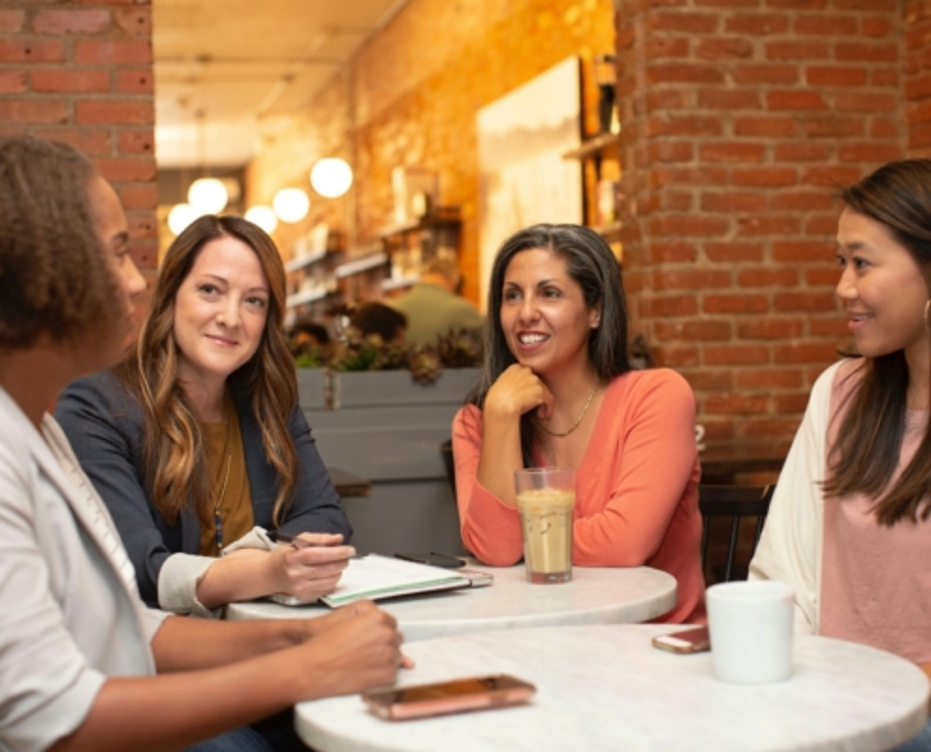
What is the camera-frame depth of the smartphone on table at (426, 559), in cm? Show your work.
Opposite edges: (395, 553), (464, 565)
Actual size parallel to the image plane ≈ 11.6 cm
Size in pixels = √((464 - 395)² + (565 - 553)²) = 70 px
Focal length ≈ 1230 px
Depth = focal length × actual size / size in pixels = 1230 × 11.6 / 70 = 203.8 cm
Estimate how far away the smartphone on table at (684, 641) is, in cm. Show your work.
Opposite edges: (653, 645), (709, 636)
Actual size parallel to the image plane ≈ 6.7 cm
Size in pixels = √((709 - 653)² + (645 - 636)²) = 57 px
Depth = focal length × actual size / size in pixels = 1230 × 6.7 / 57 = 144.6 cm
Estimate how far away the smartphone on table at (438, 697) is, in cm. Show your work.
Opposite edges: (367, 708), (534, 686)
Actual size parallel to the image plane ≈ 16.8 cm
Size in pixels = √((534 - 367)² + (708 - 686)²) = 168 px
Depth = focal length × actual size / size in pixels = 1230 × 16.8 / 168 = 123.0 cm
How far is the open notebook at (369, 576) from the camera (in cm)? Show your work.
Opposite edges: (274, 601), (457, 571)
Actual size parallel to the image plane ≈ 27.1 cm
Size in pixels = √((457 - 274)² + (601 - 571)²) = 185 px
Depth = focal length × actual size / size in pixels = 1230 × 27.1 / 185 = 180.2 cm
